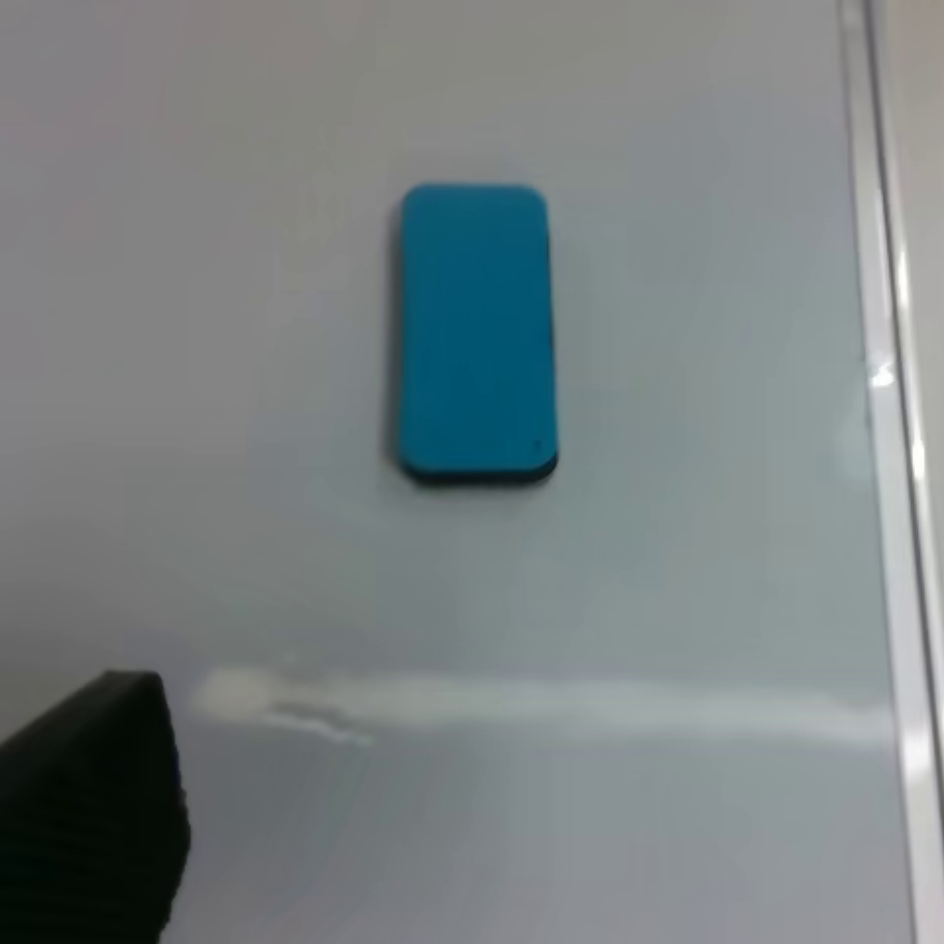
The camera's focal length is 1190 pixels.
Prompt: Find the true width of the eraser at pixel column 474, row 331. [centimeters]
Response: 5.2

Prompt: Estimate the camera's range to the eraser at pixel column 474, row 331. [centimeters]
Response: 40.4

